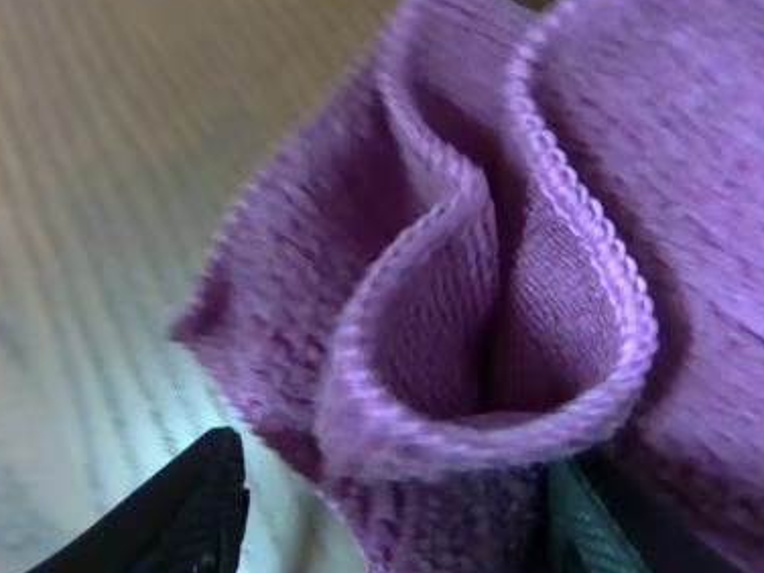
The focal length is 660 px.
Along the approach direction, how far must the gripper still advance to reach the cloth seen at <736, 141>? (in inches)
0.4 in

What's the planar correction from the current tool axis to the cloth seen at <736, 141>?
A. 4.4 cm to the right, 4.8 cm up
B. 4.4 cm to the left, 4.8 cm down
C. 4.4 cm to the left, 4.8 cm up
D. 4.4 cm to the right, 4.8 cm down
A. 4.4 cm to the right, 4.8 cm up

